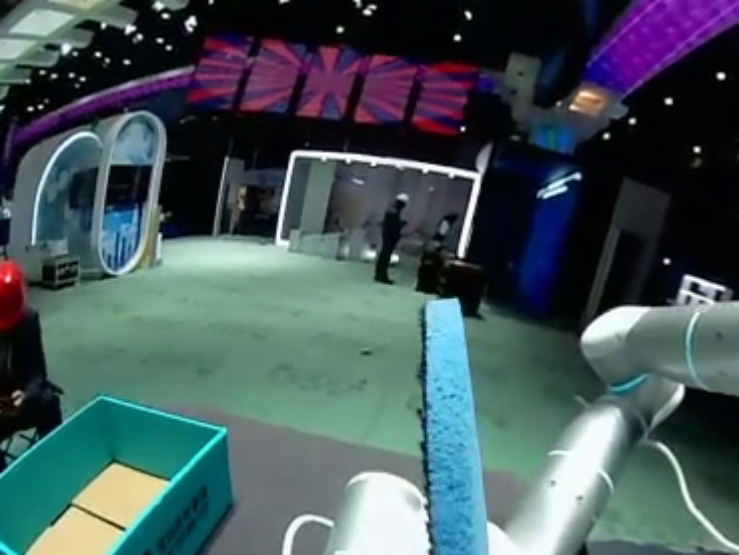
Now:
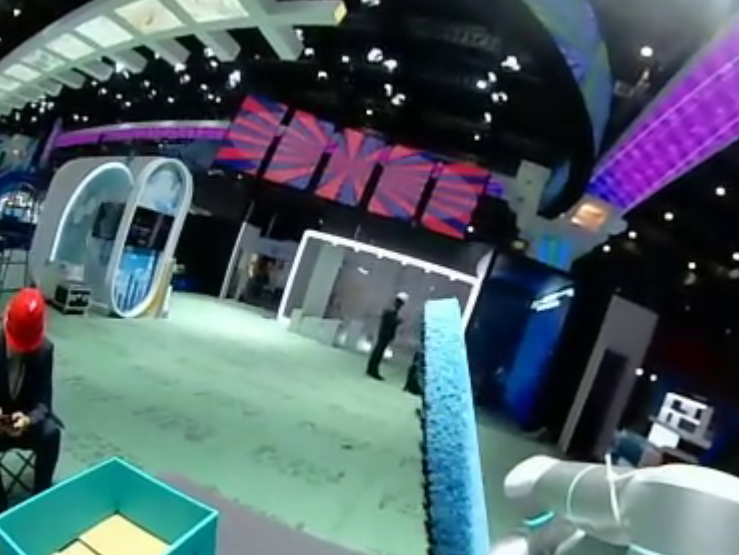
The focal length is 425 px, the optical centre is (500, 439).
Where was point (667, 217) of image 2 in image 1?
[668, 102]
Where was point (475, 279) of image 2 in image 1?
[476, 174]
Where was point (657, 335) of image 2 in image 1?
[670, 217]
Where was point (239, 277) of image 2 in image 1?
[230, 212]
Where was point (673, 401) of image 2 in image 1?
[691, 284]
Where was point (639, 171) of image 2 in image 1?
[637, 55]
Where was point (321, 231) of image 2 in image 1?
[308, 149]
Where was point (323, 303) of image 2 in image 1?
[321, 219]
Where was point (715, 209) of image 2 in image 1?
[718, 93]
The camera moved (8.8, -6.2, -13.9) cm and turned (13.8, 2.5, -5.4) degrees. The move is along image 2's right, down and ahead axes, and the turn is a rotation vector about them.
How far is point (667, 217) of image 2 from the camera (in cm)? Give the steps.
Match in image 1: (668, 102)
Lens distortion: too large to triangulate
Depth by eye ≈ 567.9 cm
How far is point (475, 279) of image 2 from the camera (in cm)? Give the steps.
Match in image 1: (476, 174)
Lens distortion: too large to triangulate
Depth by eye ≈ 657.4 cm
